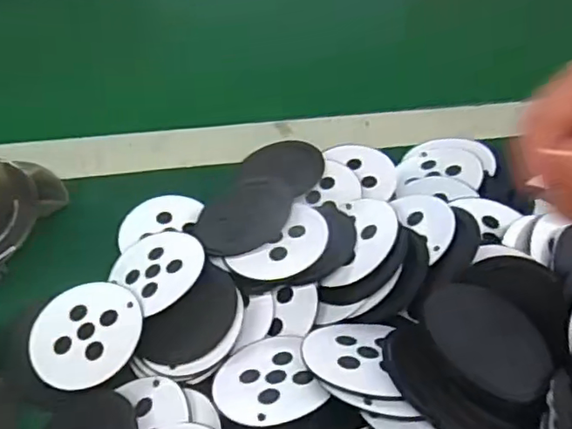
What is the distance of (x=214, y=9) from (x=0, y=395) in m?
0.765

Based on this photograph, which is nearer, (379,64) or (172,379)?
(172,379)

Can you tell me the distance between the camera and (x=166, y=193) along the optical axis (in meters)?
0.388

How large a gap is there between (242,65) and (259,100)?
2.78 inches

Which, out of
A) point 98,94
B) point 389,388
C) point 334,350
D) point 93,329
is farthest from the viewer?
point 98,94

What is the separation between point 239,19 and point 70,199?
0.661 meters

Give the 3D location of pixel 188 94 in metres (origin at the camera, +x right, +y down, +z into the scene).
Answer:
(-0.172, -0.211, 0.997)

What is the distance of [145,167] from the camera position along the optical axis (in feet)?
1.314

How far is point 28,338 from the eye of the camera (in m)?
0.309

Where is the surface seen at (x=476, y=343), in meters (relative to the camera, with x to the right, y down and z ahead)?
(0.086, 0.058, 0.263)

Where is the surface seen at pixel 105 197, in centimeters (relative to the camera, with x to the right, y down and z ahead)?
(-12.2, -1.1, 38.0)

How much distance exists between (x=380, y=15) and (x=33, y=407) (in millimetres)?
848

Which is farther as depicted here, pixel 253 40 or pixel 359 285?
pixel 253 40

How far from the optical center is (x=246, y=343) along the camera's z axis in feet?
1.021

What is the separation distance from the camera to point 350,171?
15.05 inches

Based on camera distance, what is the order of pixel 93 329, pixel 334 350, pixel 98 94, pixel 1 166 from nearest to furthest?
pixel 334 350 → pixel 93 329 → pixel 1 166 → pixel 98 94

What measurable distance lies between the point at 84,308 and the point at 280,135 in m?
0.194

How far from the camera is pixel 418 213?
335mm

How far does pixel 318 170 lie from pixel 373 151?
0.043 metres

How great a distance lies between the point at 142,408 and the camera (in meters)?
0.283

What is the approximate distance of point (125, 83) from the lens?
38.02 inches

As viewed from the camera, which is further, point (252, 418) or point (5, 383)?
point (5, 383)

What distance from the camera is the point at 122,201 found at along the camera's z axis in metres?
0.380
